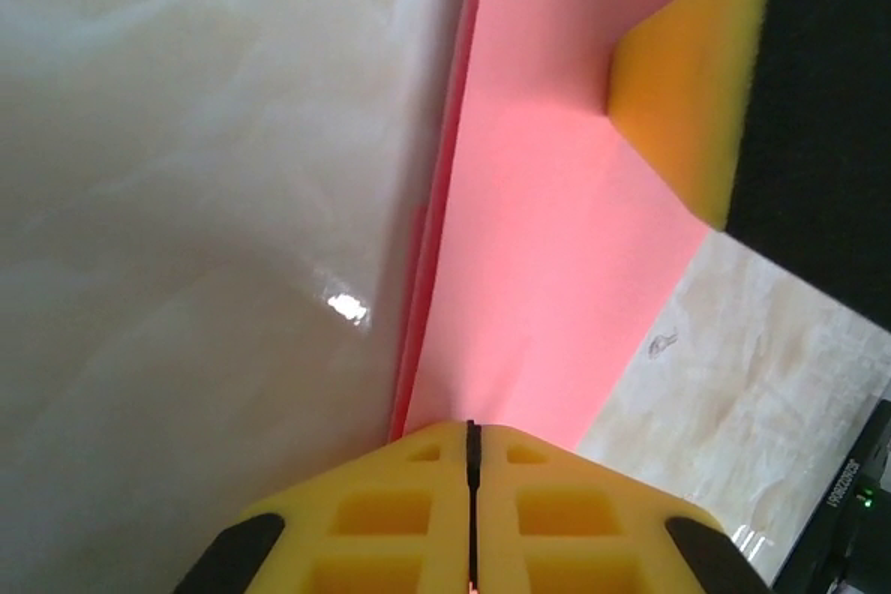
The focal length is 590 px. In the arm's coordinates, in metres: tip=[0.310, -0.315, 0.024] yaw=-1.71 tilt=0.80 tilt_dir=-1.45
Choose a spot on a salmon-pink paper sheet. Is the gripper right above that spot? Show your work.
Salmon-pink paper sheet: at (558, 248)
Spot straight below the gripper: (443, 434)
Offset right in the picture ≈ 0.026 m
Offset up in the picture ≈ 0.028 m
Picture right, in the arm's axes = (cos(yaw), sin(yaw)) = (cos(-1.71), sin(-1.71)) = (-0.139, -0.990)
Picture up, in the arm's axes = (-sin(yaw), cos(yaw)) = (0.990, -0.139)
Move = offset right × picture right + offset up × picture up = 0.026 × (-0.139, -0.990) + 0.028 × (0.990, -0.139) = (0.024, -0.030) m
Goal = tip + move = (0.310, -0.315) + (0.024, -0.030) = (0.334, -0.345) m
Length of the move = √(0.024² + (-0.030)²) = 0.038 m
Lined up (within 0.02 m)? 0.038 ≥ 0.02, so no
